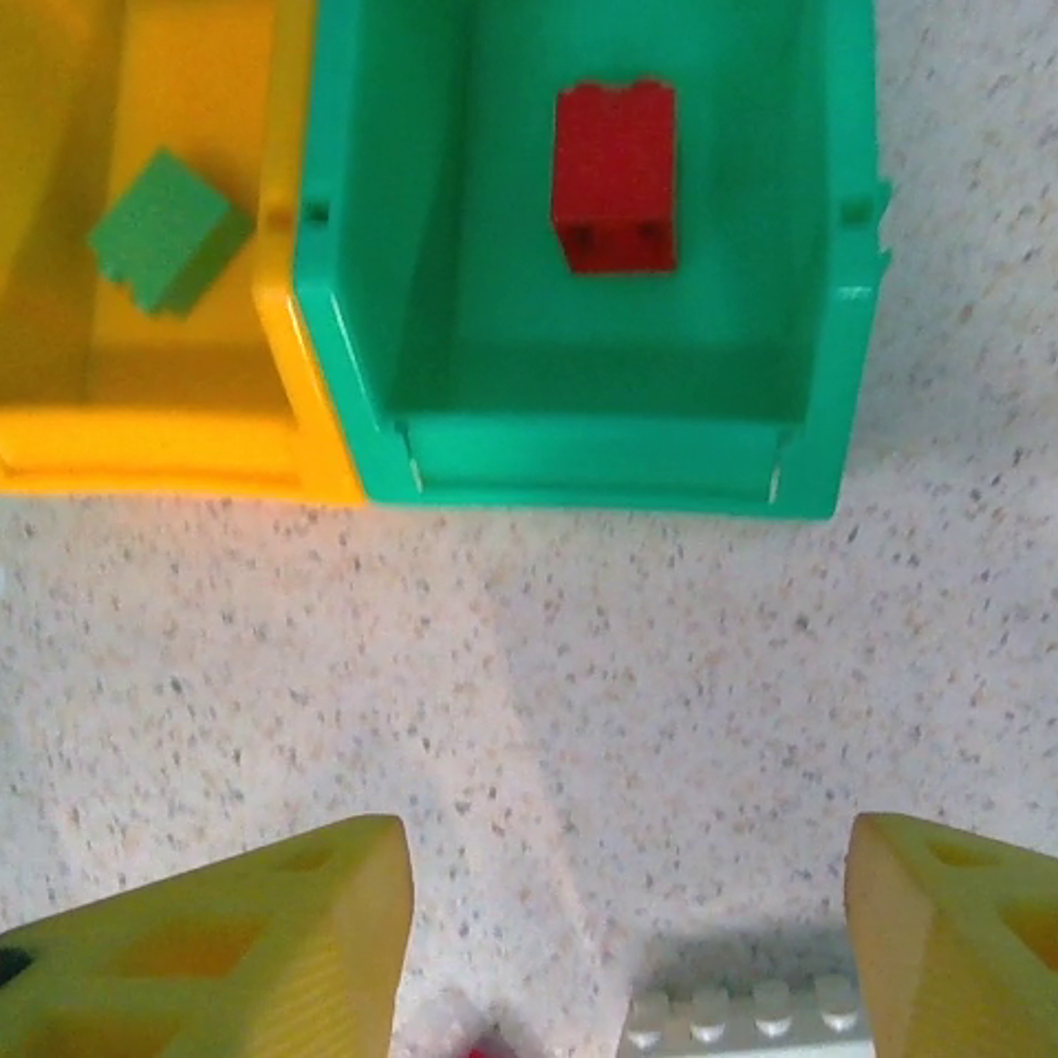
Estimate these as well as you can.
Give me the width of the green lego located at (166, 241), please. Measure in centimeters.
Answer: ~3.5 cm
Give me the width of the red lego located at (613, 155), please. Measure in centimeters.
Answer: ~3.1 cm
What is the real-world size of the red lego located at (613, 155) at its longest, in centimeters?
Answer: ~4.7 cm
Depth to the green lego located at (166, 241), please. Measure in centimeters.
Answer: ~25.7 cm
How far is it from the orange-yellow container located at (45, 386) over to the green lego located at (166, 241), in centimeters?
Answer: ~5.7 cm
